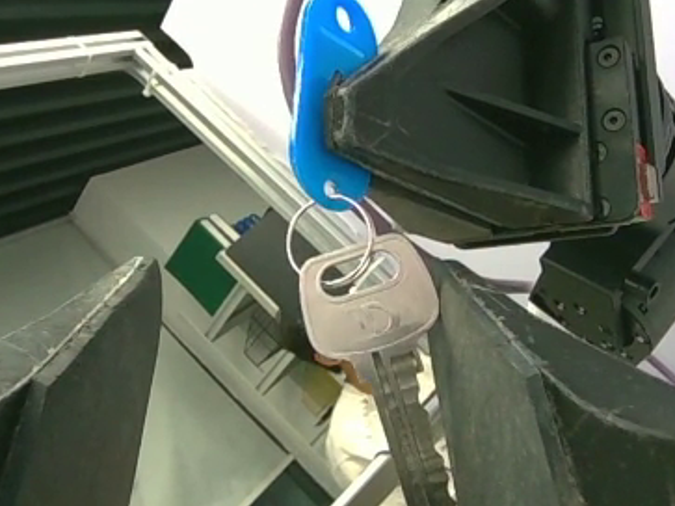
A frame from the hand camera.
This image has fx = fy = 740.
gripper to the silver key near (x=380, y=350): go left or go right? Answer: right
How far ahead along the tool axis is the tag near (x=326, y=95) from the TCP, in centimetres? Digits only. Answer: 3.0
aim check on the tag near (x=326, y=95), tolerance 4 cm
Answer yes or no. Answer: yes
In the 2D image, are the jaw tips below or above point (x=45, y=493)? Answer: above
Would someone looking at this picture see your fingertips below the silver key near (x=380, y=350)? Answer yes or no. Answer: no
